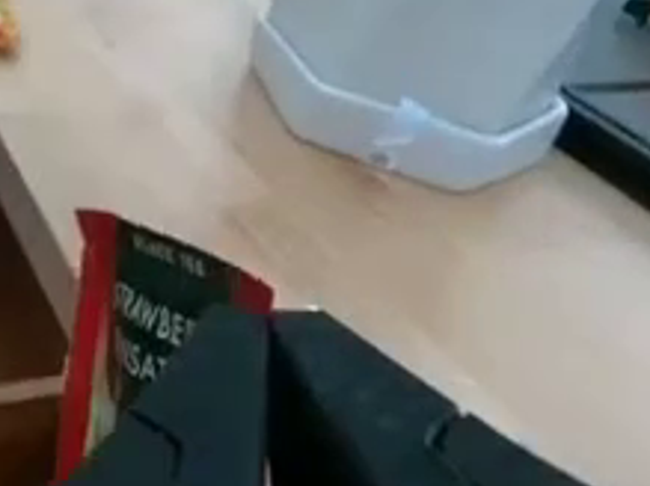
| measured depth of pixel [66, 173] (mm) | 298 |
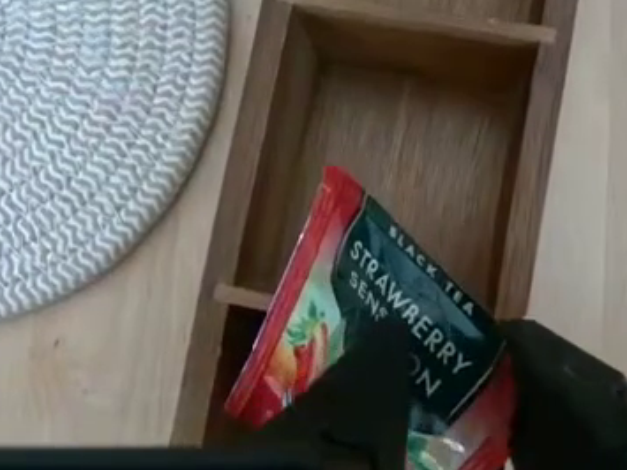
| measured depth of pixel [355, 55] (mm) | 170 |
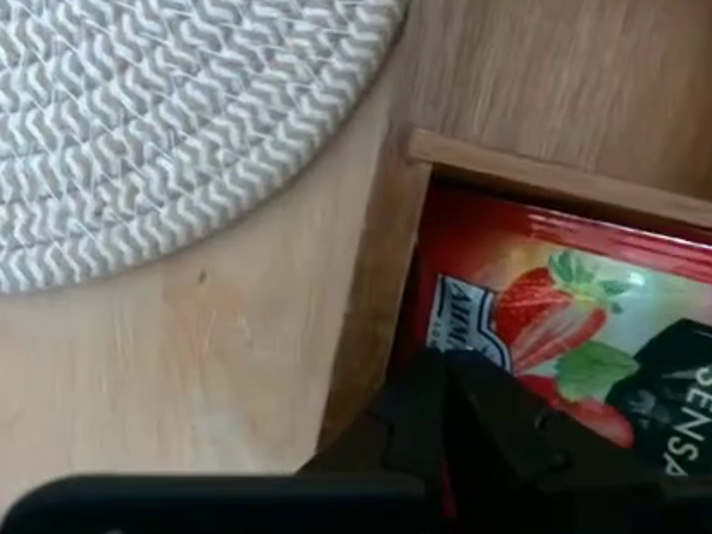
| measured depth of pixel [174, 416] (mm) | 133 |
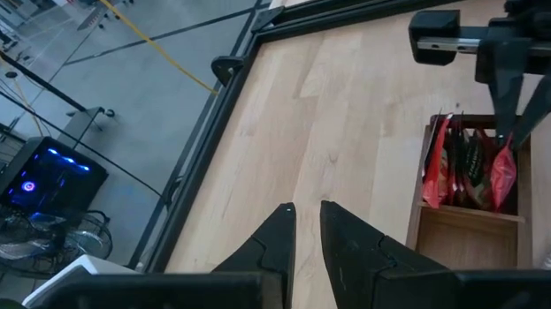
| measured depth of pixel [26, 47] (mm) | 3731 |
